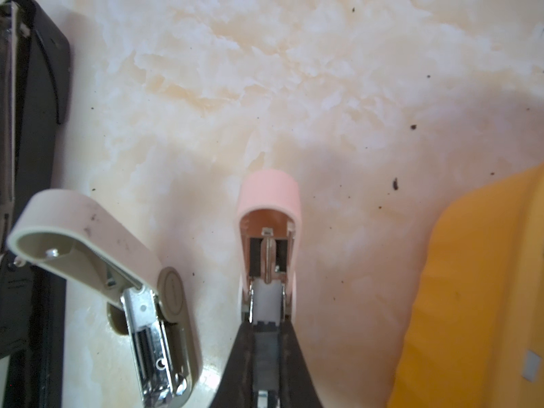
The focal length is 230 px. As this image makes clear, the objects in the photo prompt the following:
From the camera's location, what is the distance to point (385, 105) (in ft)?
0.480

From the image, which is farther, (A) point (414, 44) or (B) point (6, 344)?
(A) point (414, 44)

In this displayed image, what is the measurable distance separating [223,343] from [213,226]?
6.0 centimetres

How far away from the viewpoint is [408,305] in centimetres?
12.9

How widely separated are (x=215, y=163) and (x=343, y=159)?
0.079 m

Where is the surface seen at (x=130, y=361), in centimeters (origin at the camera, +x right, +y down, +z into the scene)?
(-7.8, 8.1, 12.3)

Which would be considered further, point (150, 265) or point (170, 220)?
point (170, 220)

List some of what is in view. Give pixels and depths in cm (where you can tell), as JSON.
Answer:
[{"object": "small beige stapler", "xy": [98, 247], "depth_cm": 7.4}, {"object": "small pink stapler", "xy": [269, 212]}, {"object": "long black stapler", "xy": [27, 176], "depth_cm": 11.6}, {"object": "yellow tub", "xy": [486, 283]}]

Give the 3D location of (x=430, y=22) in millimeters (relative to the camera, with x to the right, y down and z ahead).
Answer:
(105, -112, 155)

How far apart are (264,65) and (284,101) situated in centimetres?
2.7

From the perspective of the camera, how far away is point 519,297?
0.069 m

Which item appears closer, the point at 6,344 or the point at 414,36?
the point at 6,344

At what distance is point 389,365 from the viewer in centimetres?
12.4

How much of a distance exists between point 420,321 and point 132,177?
17.4cm

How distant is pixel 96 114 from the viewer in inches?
5.68

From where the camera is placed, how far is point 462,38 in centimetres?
15.3

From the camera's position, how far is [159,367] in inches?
4.20

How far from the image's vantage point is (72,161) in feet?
0.457
